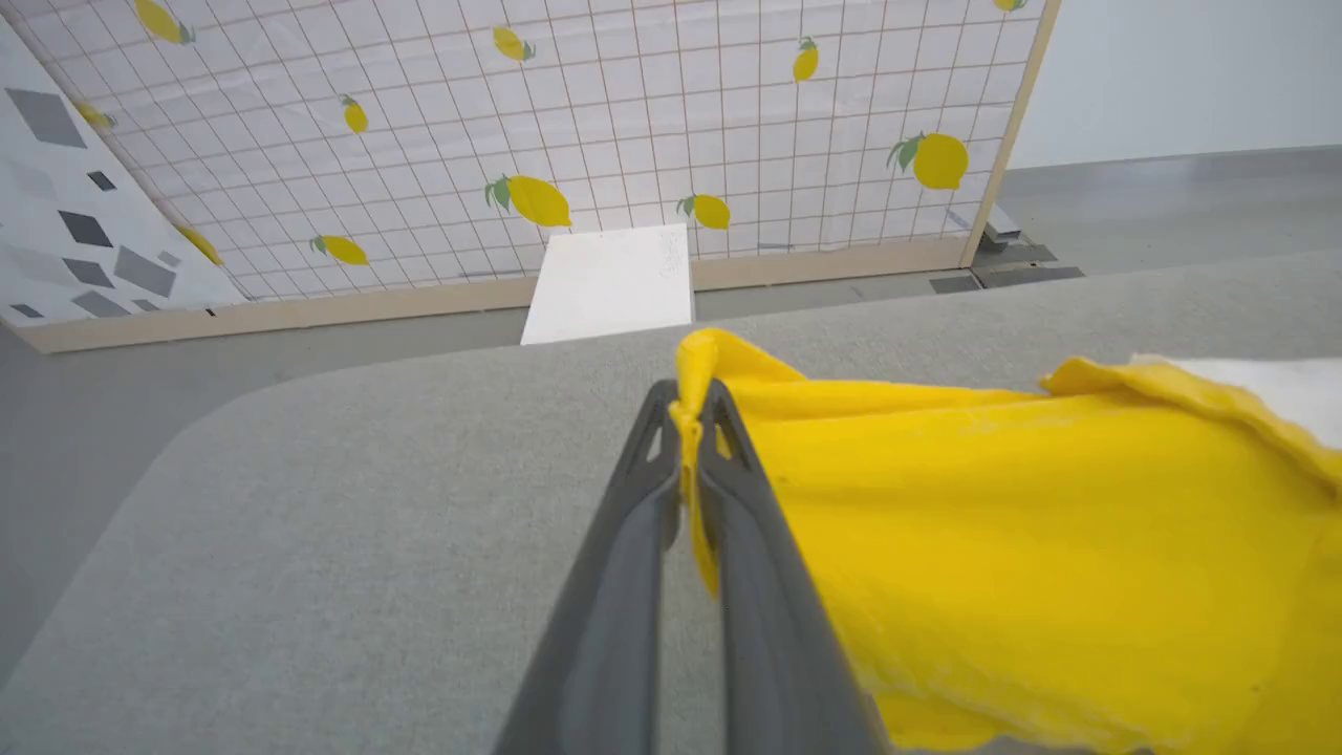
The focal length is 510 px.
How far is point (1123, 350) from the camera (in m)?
0.268
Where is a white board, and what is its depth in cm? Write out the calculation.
Pixel: (612, 283)
Edge pixels: (535, 290), (690, 275)
Size in the image = sqrt((690 - 535)^2 + (290 - 275)^2) = 156 px
True size: about 21.9 cm
Distance from the camera = focal length * true size / size in the image = 510 * 21.9 / 156 = 71.6 cm
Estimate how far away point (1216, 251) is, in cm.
83.9
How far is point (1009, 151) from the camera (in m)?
0.714
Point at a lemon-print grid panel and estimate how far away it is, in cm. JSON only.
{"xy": [630, 125], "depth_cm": 68.2}
